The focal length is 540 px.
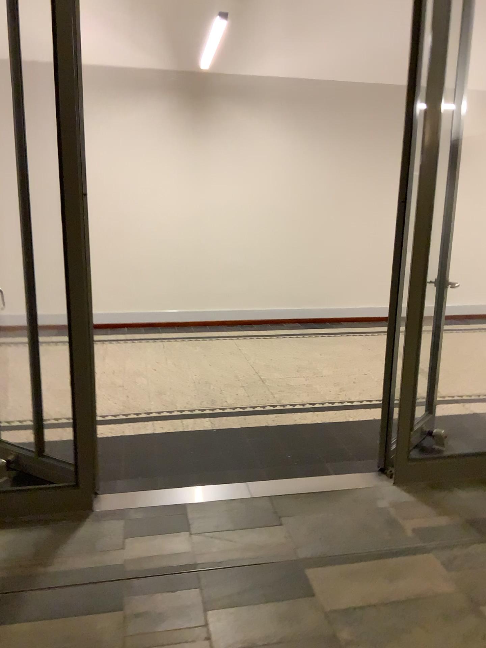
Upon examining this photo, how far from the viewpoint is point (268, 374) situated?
4797 millimetres

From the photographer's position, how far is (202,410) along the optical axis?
13.1ft

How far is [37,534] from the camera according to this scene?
8.11 ft

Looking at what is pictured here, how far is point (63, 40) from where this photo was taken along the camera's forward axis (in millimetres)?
2475

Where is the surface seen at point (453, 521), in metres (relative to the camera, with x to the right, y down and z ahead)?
(1.05, 1.02, 2.69)

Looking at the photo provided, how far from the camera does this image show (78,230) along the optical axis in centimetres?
247

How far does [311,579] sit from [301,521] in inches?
16.5

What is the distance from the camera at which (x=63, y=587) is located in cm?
215

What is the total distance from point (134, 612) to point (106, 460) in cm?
123

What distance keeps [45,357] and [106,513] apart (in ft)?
4.15

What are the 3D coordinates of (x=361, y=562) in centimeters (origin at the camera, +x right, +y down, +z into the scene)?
(53, 108, 237)

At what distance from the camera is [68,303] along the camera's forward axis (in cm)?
250

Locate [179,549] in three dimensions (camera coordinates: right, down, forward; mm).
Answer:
(-278, 1037, 2402)

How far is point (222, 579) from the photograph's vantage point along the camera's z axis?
2.22 meters

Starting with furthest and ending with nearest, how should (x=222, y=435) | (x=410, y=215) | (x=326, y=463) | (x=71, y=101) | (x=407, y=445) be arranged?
(x=222, y=435) → (x=326, y=463) → (x=407, y=445) → (x=410, y=215) → (x=71, y=101)

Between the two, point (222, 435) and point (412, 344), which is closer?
point (412, 344)

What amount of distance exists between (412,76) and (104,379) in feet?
10.5

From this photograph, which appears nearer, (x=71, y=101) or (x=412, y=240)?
(x=71, y=101)

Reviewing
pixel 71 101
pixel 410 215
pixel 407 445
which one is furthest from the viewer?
pixel 407 445

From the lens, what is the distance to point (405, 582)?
2258mm

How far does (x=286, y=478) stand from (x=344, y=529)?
0.52m

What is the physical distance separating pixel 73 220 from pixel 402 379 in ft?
6.15
